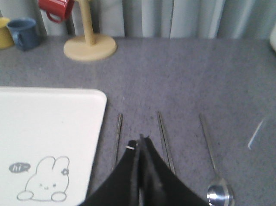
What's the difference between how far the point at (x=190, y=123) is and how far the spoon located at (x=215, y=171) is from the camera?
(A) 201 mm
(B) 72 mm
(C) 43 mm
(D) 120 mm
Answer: (B)
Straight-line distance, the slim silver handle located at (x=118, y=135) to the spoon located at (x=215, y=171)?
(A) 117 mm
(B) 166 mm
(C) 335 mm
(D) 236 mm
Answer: (B)
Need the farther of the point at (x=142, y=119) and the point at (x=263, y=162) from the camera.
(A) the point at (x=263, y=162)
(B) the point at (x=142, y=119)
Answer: (B)
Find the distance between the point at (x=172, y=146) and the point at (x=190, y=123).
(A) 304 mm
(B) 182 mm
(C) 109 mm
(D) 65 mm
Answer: (D)
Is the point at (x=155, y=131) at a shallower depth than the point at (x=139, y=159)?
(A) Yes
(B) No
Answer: (B)
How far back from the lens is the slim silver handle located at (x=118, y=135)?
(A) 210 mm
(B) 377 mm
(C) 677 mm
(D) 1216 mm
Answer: (B)
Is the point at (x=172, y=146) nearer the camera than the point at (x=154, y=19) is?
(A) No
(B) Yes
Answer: (B)
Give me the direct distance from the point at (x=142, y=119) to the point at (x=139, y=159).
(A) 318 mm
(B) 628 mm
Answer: (A)
